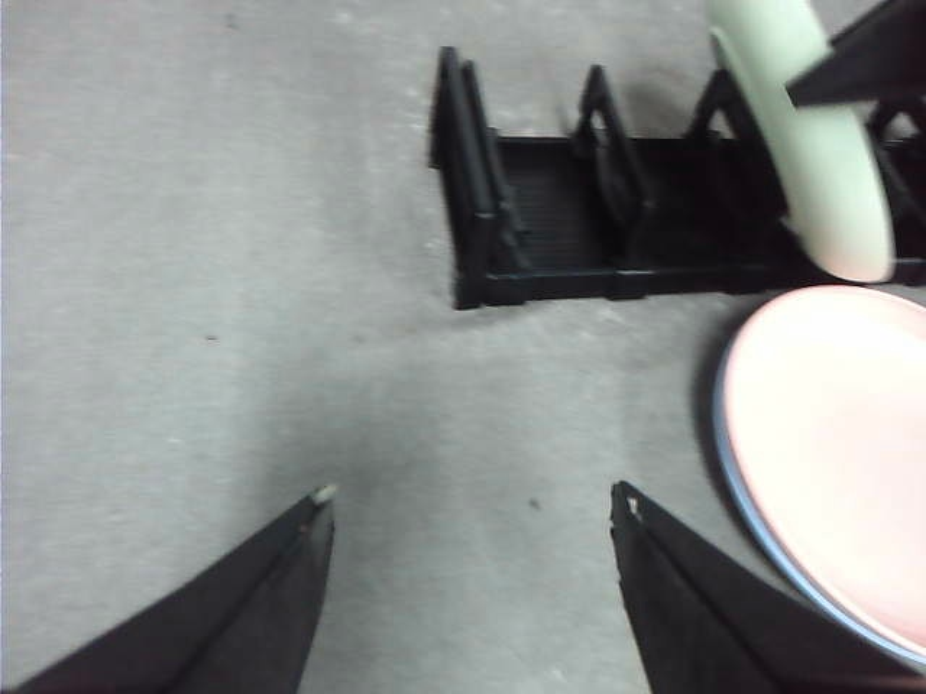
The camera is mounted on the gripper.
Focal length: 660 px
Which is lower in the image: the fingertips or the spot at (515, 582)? In the image, the spot at (515, 582) appears lower than the fingertips.
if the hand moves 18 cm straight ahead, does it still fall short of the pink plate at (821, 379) Yes
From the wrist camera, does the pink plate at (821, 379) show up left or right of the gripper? Pretty sure it's right.
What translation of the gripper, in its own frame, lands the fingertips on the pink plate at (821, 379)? You'd move 20.2 cm to the right, 8.2 cm down and 25.0 cm forward.
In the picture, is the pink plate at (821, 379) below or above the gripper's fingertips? In the picture, the pink plate at (821, 379) is above the gripper's fingertips.
